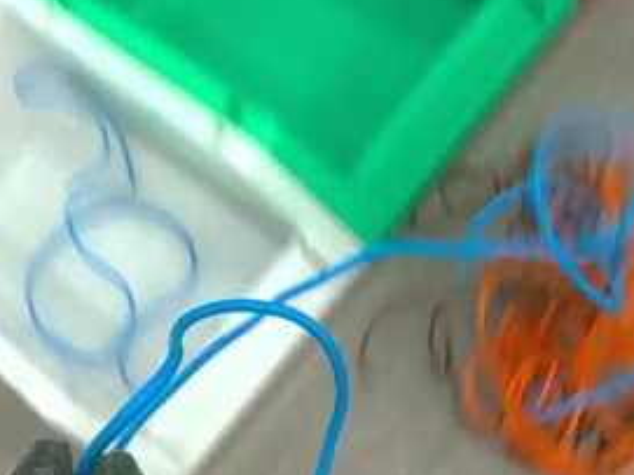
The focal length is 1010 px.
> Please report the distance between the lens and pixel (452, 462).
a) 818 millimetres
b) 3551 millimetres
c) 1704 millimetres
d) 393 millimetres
d)
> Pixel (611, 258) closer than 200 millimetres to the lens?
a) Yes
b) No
b)
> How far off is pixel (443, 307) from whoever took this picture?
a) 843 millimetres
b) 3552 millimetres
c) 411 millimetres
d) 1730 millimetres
c)
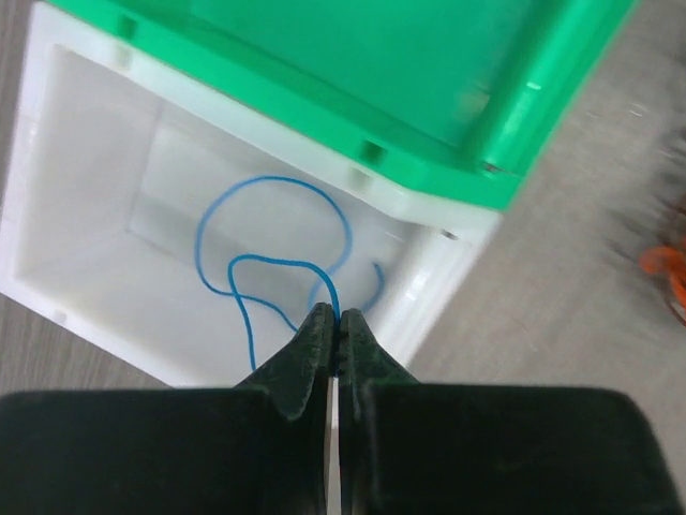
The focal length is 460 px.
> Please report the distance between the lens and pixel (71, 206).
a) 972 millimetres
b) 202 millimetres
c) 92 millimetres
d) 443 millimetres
b)
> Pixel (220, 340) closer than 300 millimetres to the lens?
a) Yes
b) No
a)
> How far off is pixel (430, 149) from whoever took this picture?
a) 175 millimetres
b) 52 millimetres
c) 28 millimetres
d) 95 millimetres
a)
